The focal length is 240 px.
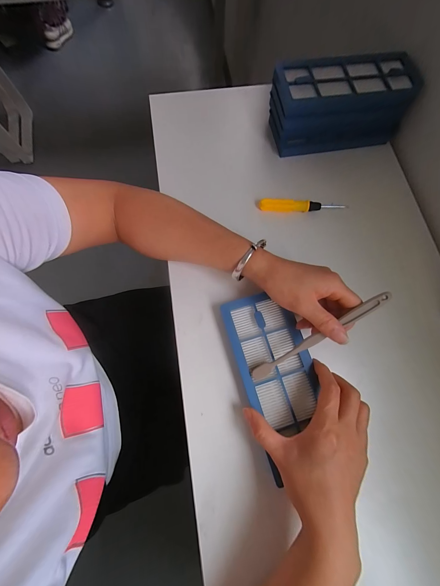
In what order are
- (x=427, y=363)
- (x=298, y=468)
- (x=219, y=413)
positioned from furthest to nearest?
1. (x=427, y=363)
2. (x=219, y=413)
3. (x=298, y=468)

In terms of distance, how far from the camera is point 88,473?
24.1 cm

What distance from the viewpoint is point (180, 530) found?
0.609m

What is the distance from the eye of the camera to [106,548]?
0.592 m

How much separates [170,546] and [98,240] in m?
0.732

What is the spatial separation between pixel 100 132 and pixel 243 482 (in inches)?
75.47

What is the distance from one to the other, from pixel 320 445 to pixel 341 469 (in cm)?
2.5

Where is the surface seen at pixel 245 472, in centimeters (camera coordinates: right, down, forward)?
(2.9, 20.5, 27.5)

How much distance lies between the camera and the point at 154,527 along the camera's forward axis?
2.042 feet

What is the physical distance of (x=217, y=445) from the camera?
0.934 feet

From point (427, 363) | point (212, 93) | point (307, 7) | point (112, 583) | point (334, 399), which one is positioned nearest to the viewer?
point (334, 399)

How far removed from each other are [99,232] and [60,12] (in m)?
1.813

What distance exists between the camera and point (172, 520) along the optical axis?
0.633 metres

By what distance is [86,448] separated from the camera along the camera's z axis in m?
0.253

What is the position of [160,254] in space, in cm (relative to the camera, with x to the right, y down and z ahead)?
(-8.1, -5.2, 32.6)

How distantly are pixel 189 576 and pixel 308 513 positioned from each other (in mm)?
545

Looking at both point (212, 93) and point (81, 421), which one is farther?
point (212, 93)

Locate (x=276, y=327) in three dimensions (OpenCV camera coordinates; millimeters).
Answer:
(71, 44, 305)

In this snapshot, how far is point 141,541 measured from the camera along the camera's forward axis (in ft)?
1.965

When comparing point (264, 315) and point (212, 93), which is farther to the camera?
point (212, 93)

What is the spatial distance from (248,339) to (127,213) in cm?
21.7

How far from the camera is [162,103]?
1.505ft

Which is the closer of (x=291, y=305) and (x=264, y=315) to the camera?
(x=291, y=305)
